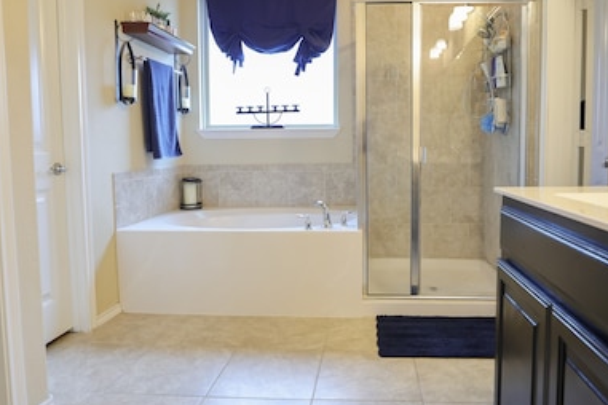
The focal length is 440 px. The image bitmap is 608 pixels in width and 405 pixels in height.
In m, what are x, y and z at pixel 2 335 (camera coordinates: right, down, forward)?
(-1.01, 0.44, 1.63)

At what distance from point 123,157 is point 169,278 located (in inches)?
32.8

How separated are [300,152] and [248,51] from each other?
3.16ft

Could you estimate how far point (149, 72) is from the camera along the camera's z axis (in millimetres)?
3076

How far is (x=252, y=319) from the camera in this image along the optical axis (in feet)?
8.98

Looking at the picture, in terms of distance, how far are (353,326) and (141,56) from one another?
7.33ft

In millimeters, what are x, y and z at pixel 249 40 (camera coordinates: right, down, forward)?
(-430, -1341, 3629)

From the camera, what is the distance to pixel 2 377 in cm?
166

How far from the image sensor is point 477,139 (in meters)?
3.25

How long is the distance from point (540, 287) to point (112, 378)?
188cm

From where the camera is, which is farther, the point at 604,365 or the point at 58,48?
the point at 58,48

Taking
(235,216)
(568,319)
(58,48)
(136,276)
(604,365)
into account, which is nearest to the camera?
(604,365)

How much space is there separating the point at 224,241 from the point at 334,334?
865 millimetres

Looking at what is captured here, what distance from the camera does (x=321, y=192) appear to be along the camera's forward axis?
3699 millimetres

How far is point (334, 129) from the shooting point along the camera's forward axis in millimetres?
3668

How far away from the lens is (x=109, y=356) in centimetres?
235

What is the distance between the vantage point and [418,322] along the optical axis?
256cm

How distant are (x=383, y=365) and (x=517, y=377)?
980 millimetres

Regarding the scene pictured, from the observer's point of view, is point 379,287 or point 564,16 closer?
point 564,16

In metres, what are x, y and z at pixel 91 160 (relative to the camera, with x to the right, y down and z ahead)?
(-1.18, -0.25, 2.62)

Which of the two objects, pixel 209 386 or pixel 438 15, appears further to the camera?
pixel 438 15

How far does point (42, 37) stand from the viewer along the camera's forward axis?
7.78 ft

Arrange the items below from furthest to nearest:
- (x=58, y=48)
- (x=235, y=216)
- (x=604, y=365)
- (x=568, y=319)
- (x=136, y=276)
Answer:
(x=235, y=216)
(x=136, y=276)
(x=58, y=48)
(x=568, y=319)
(x=604, y=365)
